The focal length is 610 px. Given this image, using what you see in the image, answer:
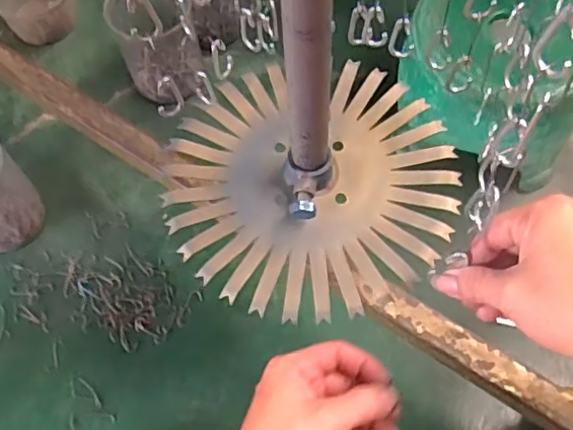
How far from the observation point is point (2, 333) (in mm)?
703

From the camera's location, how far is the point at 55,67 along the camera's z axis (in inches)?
33.99

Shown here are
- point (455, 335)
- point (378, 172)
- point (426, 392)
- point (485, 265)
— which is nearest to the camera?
point (485, 265)

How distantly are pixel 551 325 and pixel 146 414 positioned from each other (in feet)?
1.622

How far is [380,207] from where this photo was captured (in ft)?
1.422

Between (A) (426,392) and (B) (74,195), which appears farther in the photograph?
(B) (74,195)

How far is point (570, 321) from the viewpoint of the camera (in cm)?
28.3

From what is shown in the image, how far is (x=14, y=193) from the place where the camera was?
728 mm

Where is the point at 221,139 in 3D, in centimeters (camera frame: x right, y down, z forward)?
(-4.9, -5.7, 45.7)

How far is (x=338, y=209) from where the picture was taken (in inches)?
17.01

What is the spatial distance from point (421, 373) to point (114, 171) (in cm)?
45.3

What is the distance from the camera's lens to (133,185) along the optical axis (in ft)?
2.571

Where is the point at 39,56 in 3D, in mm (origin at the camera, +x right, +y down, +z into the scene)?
(-350, -225, 865)

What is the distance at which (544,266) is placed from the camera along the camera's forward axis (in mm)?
297

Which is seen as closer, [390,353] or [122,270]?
[390,353]

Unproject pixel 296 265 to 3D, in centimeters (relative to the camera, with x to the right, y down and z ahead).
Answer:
(0.7, 3.4, 41.8)

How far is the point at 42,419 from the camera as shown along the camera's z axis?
65.8cm

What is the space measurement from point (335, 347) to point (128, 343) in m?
0.368

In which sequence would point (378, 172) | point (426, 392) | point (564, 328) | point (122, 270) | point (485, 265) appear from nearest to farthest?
point (564, 328)
point (485, 265)
point (378, 172)
point (426, 392)
point (122, 270)

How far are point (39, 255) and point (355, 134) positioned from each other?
0.466 metres

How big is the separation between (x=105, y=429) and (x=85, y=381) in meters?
0.057

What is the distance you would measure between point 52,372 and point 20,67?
0.337 m

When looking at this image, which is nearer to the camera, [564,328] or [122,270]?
[564,328]
